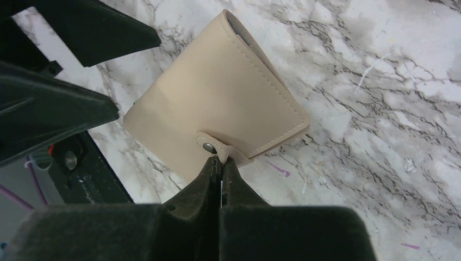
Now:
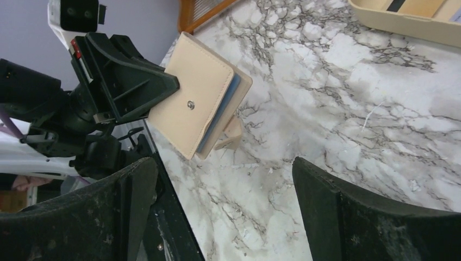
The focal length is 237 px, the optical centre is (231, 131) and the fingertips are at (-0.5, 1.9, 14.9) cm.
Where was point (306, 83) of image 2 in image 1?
[282, 12]
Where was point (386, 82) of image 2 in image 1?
[398, 23]
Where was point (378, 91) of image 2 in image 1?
[385, 37]
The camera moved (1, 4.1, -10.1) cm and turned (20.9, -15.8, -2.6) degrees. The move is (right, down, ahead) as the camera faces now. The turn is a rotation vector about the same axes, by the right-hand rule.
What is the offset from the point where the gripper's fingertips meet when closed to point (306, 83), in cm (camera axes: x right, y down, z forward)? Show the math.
In image 1: (282, 12)
Lens distortion: small
With the camera's turn undone = (282, 12) rotated by (-20.9, 15.8, 2.6) degrees = (351, 105)
Disparity in x = 351 - 306 = 45 px
Pixels from centre = 351 - 231 = 120 px
Depth = (focal length * move right - pixels from centre * move ahead) / disparity = (237 * 1 - 120 * (-10.1)) / 45 = (237 - (-1212)) / 45 = 1449 / 45 = 32.2 cm
Right of the camera = (x - centre x) * depth / focal length = (306 - 231) * 32.2 / 237 = 10.2 cm
Down from the camera = (y - centre y) * depth / focal length = (83 - 131) * 32.2 / 237 = -6.5 cm
From the fingertips = (right, down, depth) - fingertips = (10.2, -6.5, 32.2) - (-0.5, 1.9, 14.9) = (10.7, -8.4, 17.3) cm
If I closed now, would that point be between the fingertips? no
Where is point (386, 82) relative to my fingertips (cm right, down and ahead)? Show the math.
In image 1: (398, 23)
Lens distortion: small
With the camera's turn undone = (398, 23) rotated by (-20.9, 15.8, 2.6) degrees = (500, 111)
Disparity in x = 500 - 386 = 114 px
Pixels from centre = 500 - 231 = 269 px
Depth = (focal length * move right - pixels from centre * move ahead) / disparity = (237 * 1 - 269 * (-10.1)) / 114 = (237 - (-2716.9)) / 114 = 2953.9 / 114 = 25.9 cm
Right of the camera ≈ 17.1 cm
Down from the camera ≈ -5.5 cm
From the fingertips = (right, down, depth) - fingertips = (17.1, -5.5, 25.9) - (-0.5, 1.9, 14.9) = (17.6, -7.4, 11.0) cm
If I closed now, would that point be between the fingertips? no
